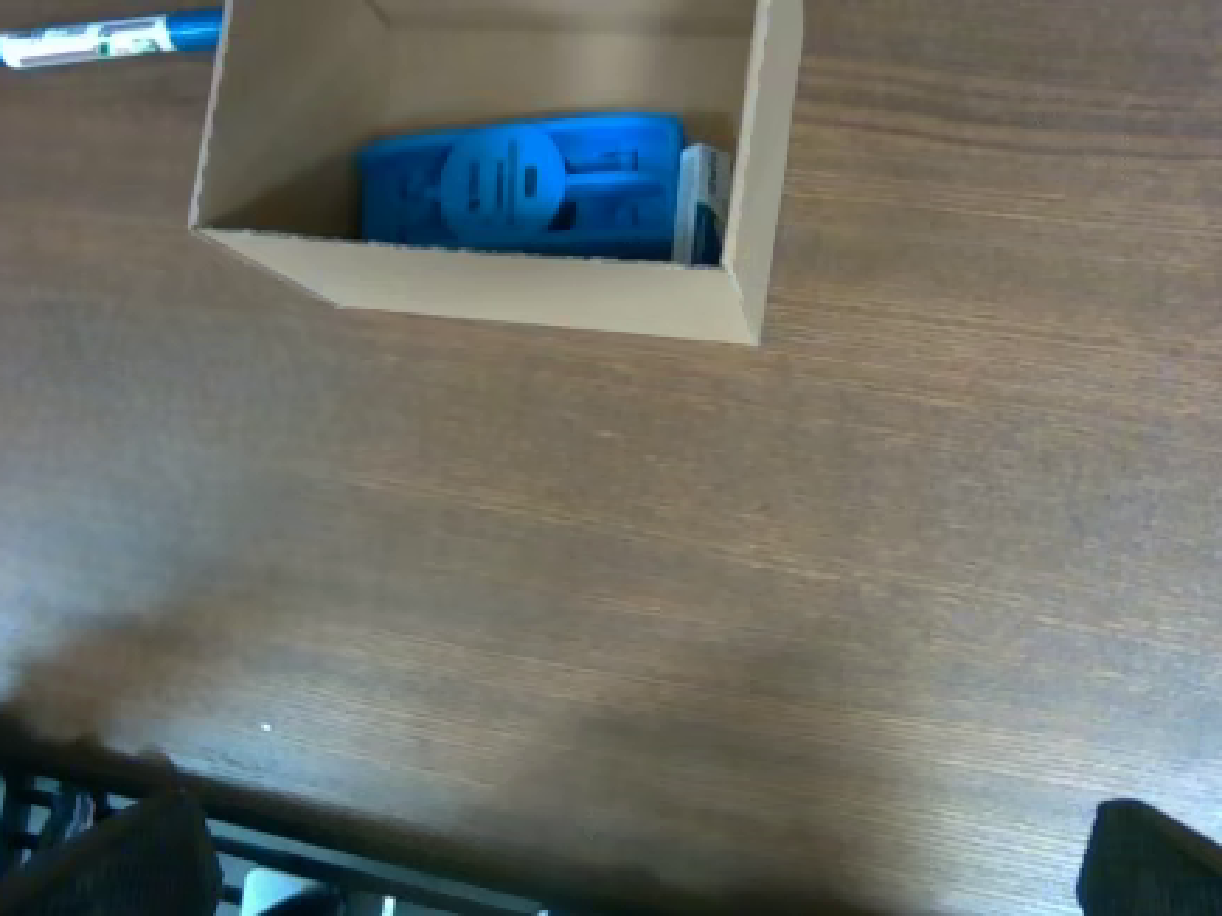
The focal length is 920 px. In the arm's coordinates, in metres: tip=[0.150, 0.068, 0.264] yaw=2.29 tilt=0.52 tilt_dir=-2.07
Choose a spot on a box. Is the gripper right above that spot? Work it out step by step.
Box: pixel (344, 71)
Going straight down, the gripper lands at: (787, 628)
Gap right in the picture ≈ -0.188 m
Gap up in the picture ≈ 0.238 m
Picture right, in the arm's axes = (cos(yaw), sin(yaw)) = (cos(2.29), sin(2.29)) = (-0.659, 0.752)
Picture up, in the arm's axes = (-sin(yaw), cos(yaw)) = (-0.752, -0.659)
Move = gap right × picture right + gap up × picture up = -0.188 × (-0.659, 0.752) + 0.238 × (-0.752, -0.659) = (-0.055, -0.298) m
Target = tip + move = (0.150, 0.068) + (-0.055, -0.298) = (0.095, -0.230) m
Length of the move = √((-0.055)² + (-0.298)²) = 0.303 m
Lined up (within 0.02 m)? 0.303 ≥ 0.02, so no
